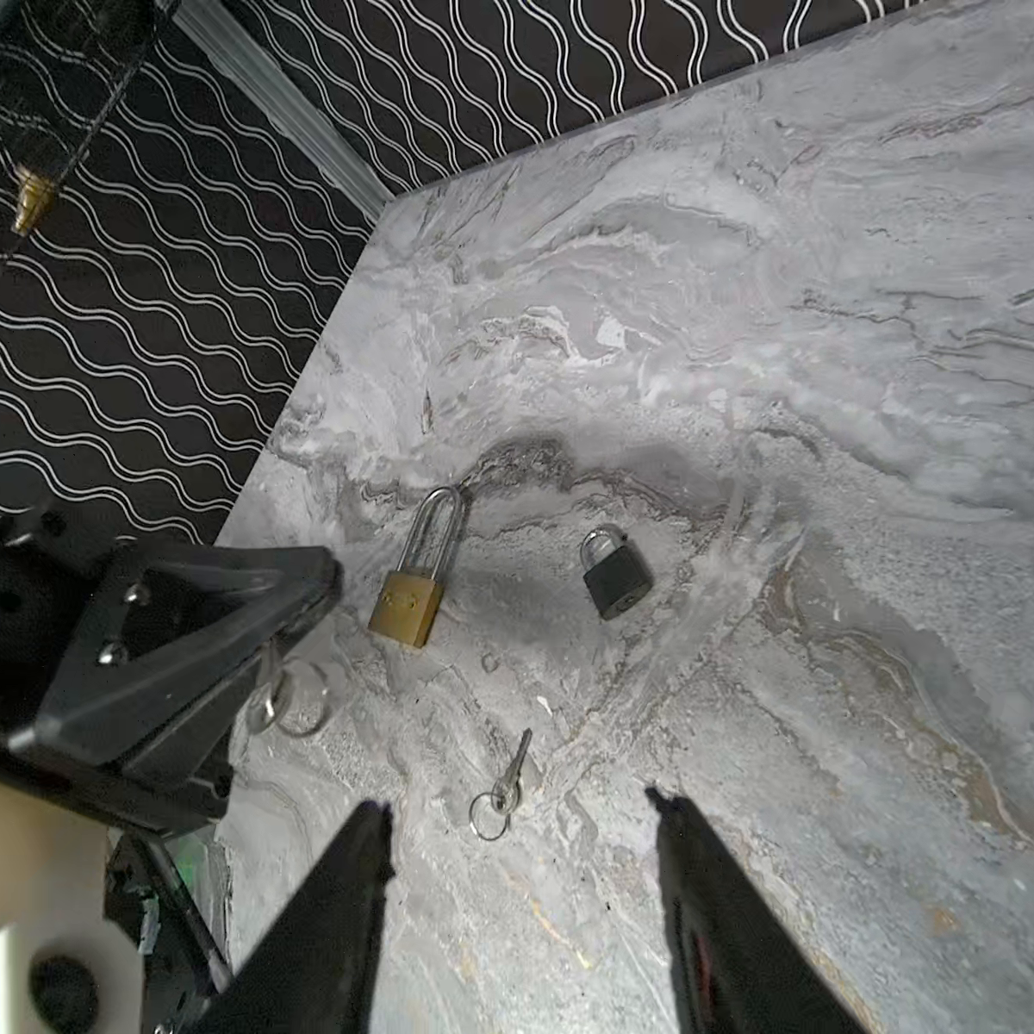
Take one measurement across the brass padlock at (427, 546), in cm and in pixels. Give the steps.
Real size ≈ 11.8 cm
Endpoints: (395, 638), (449, 486)
Size in pixels = sqrt((449 - 395)^2 + (638 - 486)^2) = 161 px
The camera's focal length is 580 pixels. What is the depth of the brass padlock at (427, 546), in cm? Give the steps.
Distance from the camera = focal length * real size / size in pixels = 580 * 11.8 / 161 = 42.5 cm
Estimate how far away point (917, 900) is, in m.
0.209
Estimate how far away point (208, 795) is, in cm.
19.5
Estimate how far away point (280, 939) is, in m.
0.066
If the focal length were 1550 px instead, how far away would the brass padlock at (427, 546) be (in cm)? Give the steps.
Distance from the camera = focal length * real size / size in pixels = 1550 * 11.8 / 161 = 113.6 cm
